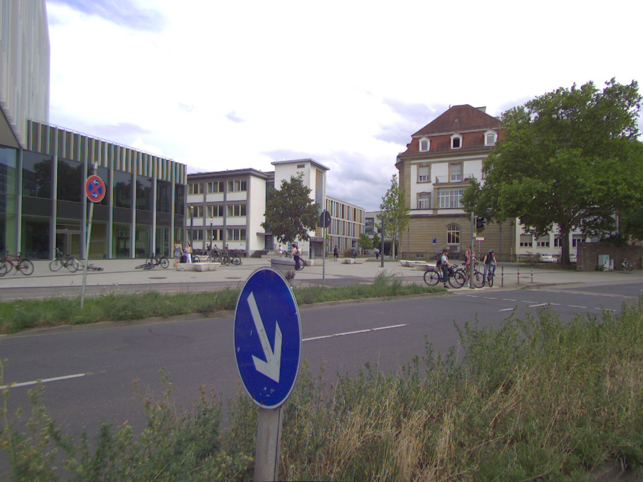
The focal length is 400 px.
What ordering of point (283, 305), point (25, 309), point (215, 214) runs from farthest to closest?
point (215, 214) → point (283, 305) → point (25, 309)

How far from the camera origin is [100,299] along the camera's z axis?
8423 mm

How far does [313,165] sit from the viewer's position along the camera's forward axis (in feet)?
182

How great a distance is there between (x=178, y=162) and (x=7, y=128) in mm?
19361

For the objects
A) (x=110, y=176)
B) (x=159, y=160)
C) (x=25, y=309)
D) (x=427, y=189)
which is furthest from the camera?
(x=427, y=189)

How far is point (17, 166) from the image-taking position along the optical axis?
90.1 ft

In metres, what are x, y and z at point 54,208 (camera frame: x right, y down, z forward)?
(-20.88, -2.45, 30.04)

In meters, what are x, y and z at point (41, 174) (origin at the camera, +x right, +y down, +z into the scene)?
(-21.40, -4.92, 29.38)

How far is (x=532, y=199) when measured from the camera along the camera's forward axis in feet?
117

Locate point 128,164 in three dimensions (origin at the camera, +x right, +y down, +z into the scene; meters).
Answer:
(-18.01, -6.82, 36.11)

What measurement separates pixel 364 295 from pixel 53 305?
8.57 meters

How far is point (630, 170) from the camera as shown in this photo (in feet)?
104

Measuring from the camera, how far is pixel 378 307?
1052 cm

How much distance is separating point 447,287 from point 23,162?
99.1ft

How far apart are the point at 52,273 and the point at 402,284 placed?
15.3 metres

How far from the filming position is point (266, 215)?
2366 cm

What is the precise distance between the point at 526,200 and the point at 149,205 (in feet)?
117

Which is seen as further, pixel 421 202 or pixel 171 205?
pixel 421 202

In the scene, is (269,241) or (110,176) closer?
(110,176)

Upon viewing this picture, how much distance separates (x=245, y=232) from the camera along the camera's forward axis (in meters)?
52.1

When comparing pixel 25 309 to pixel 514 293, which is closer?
pixel 25 309

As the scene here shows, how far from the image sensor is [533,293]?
1450cm

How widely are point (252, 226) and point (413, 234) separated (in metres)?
22.4
